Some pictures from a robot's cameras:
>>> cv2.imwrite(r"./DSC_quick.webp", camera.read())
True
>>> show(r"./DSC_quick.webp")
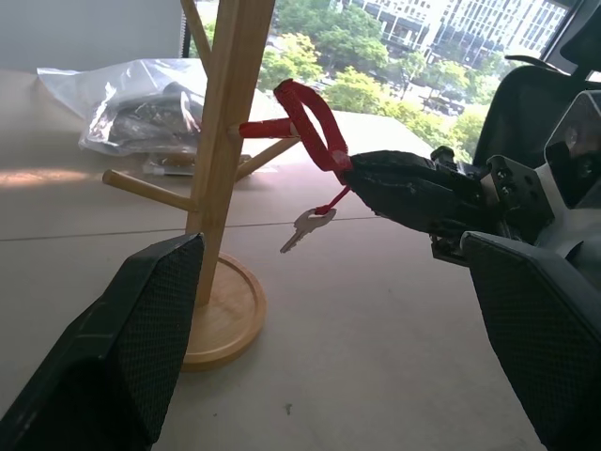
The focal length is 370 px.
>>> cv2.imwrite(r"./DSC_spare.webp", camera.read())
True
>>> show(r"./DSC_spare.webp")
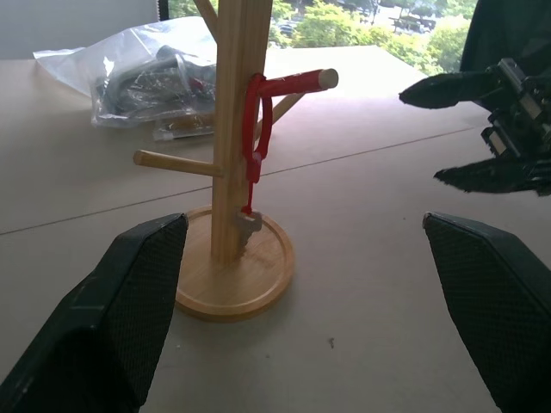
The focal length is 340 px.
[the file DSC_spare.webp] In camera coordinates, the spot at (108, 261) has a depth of 0.067 m.
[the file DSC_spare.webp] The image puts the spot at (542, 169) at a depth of 0.234 m.
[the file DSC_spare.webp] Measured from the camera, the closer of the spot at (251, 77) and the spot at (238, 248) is the spot at (251, 77).
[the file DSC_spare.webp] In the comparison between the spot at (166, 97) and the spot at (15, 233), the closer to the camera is the spot at (15, 233).
